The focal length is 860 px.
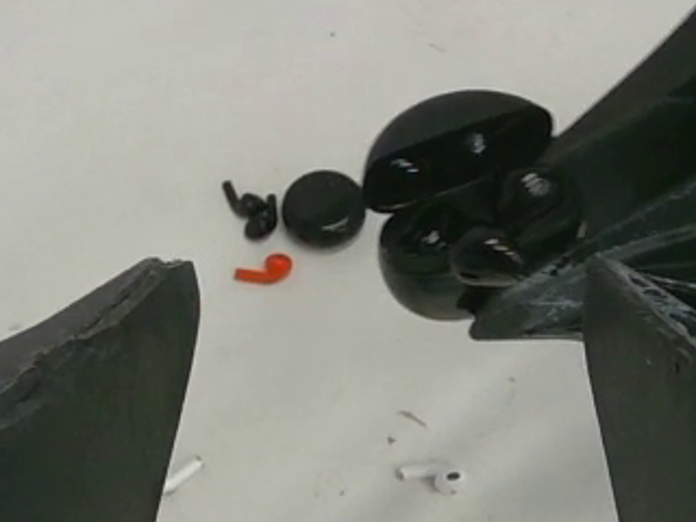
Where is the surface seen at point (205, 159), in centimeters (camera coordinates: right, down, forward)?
(-8.8, -6.3, 52.8)

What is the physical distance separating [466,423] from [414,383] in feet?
0.110

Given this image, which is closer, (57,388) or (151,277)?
(57,388)

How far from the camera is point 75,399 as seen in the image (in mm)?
100

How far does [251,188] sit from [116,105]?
0.112 meters

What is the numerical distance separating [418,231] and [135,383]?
0.281 feet

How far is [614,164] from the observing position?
0.687 feet

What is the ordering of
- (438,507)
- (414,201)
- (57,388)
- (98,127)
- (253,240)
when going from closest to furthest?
(57,388) < (414,201) < (438,507) < (253,240) < (98,127)

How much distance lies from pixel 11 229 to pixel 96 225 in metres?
0.048

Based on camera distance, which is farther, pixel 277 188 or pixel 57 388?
pixel 277 188

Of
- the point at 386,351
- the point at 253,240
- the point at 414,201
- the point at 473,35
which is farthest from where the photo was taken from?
the point at 473,35

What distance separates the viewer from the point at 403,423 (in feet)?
1.455

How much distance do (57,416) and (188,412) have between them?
35.9 centimetres

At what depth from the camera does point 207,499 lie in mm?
424

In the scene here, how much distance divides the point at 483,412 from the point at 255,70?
27.2cm

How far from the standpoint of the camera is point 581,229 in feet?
0.645

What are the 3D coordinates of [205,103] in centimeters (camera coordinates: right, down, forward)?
(-9.2, -10.3, 55.1)

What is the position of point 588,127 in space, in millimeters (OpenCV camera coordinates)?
(60, -33, 209)

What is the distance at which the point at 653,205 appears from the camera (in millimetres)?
191

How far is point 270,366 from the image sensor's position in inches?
18.06

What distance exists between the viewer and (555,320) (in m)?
0.204

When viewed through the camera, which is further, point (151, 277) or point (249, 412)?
point (249, 412)

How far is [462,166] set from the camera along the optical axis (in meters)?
0.192
